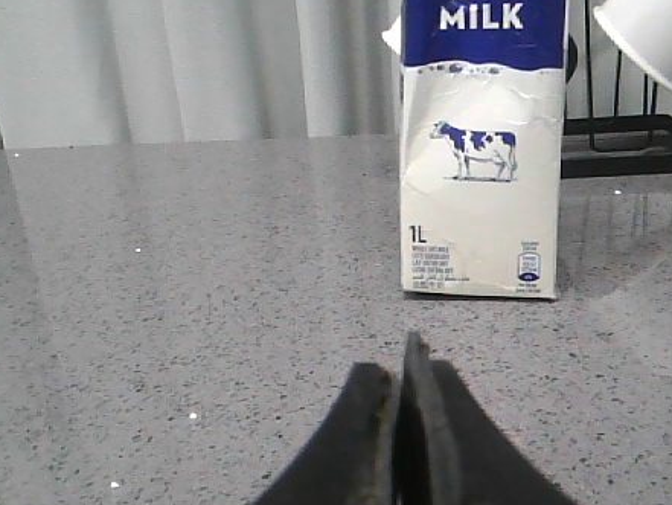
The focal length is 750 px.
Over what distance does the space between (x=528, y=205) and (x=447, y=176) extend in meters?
0.039

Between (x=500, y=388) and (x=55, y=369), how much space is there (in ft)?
0.627

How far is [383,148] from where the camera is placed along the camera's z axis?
0.661m

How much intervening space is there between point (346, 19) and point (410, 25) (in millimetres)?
371

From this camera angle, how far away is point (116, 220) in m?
0.525

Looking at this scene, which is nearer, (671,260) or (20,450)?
(20,450)

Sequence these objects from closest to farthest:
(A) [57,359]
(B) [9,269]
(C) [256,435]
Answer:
1. (C) [256,435]
2. (A) [57,359]
3. (B) [9,269]

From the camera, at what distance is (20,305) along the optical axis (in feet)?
1.333

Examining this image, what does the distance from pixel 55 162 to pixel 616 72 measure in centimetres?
49.8

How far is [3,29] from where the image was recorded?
69.6 cm

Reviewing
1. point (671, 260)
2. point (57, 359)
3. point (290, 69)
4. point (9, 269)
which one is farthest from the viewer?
point (290, 69)

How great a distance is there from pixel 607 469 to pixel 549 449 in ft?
0.066

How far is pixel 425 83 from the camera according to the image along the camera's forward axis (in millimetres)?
328

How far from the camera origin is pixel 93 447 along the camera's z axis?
0.283m

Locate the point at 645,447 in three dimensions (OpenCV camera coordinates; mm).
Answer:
(106, 67, 252)

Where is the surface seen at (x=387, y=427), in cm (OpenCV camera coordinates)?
(0.6, 2.1, 9.1)

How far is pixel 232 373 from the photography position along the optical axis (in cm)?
32.3

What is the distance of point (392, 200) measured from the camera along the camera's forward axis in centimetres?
52.3

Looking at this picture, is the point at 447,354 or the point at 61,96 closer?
the point at 447,354

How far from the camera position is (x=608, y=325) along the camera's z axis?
0.331m

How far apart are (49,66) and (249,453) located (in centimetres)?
54.8

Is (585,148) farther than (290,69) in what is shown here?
No

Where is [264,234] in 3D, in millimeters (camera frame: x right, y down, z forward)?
(-45, -12, 478)
